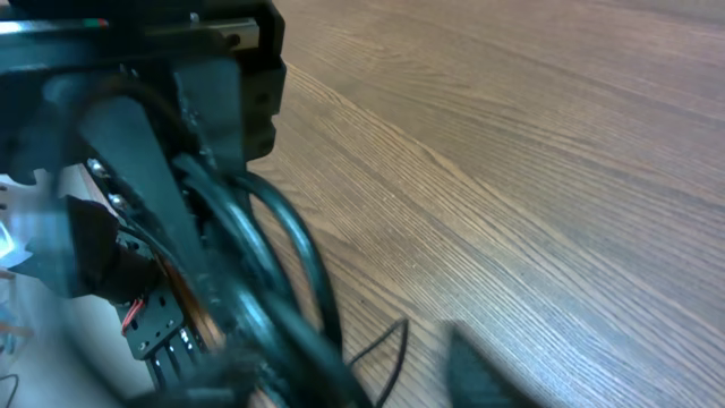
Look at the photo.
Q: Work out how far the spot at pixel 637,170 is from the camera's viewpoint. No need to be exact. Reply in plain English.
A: Close to 40 centimetres.
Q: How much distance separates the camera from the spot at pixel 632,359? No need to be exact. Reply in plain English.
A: About 31 centimetres.
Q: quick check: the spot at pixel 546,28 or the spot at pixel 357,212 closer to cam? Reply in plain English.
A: Looks like the spot at pixel 357,212.
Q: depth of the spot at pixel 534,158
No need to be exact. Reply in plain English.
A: Its depth is about 44 centimetres.
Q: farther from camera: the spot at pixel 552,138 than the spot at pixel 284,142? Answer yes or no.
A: no
